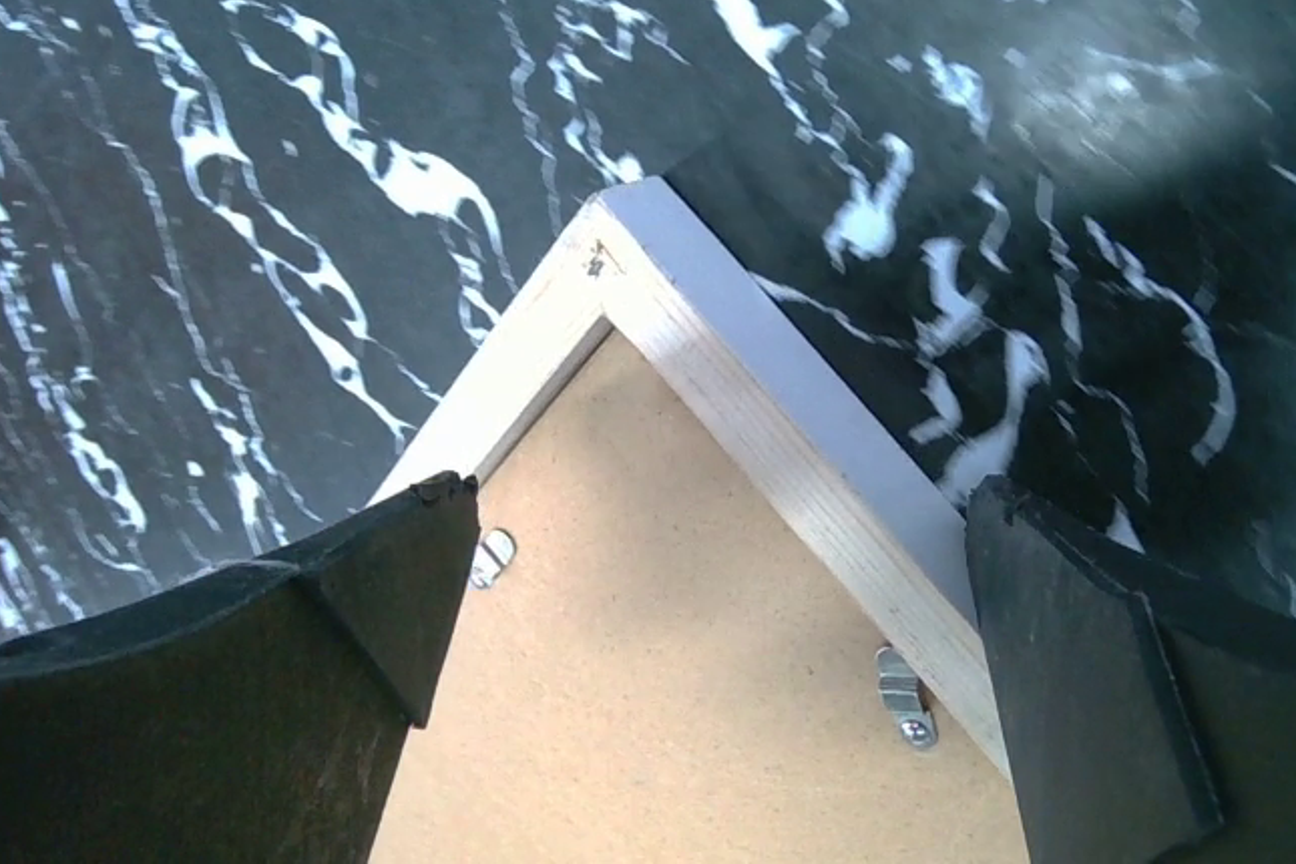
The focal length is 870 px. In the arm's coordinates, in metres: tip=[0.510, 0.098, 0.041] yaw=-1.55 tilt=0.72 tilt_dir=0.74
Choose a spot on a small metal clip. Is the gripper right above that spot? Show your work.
Small metal clip: at (891, 692)
Where the gripper would land: (778, 444)
Offset right in the image ≈ 0.028 m
Offset up in the image ≈ -0.045 m
Image right, in the arm's axes = (cos(yaw), sin(yaw)) = (cos(-1.55), sin(-1.55)) = (0.021, -1.000)
Image up, in the arm's axes = (-sin(yaw), cos(yaw)) = (1.000, 0.021)
Move = offset right * image right + offset up * image up = 0.028 * (0.021, -1.000) + (-0.045) * (1.000, 0.021) = (-0.044, -0.029) m
New position = tip + move = (0.510, 0.098) + (-0.044, -0.029) = (0.466, 0.069) m
Length of the move = sqrt((-0.044)^2 + (-0.029)^2) = 0.053 m
Lined up (within 0.02 m)? 0.053 >= 0.02, so no
